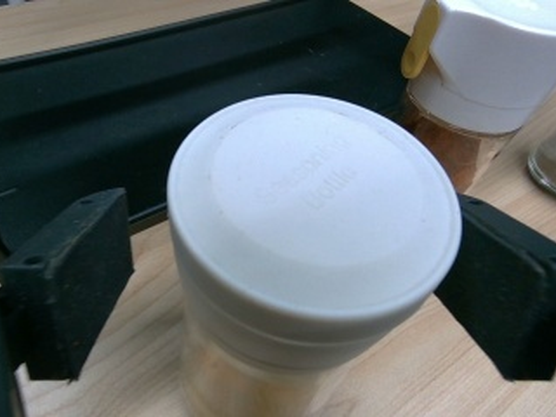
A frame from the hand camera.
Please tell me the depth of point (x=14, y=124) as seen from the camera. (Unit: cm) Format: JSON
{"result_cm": 24}
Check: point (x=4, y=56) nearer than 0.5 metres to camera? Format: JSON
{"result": true}
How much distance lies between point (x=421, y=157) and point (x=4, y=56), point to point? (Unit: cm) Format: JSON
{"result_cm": 38}
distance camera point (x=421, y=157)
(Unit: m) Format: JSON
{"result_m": 0.08}
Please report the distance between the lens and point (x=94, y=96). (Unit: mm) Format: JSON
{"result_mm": 272}
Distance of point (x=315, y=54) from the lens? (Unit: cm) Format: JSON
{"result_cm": 35}
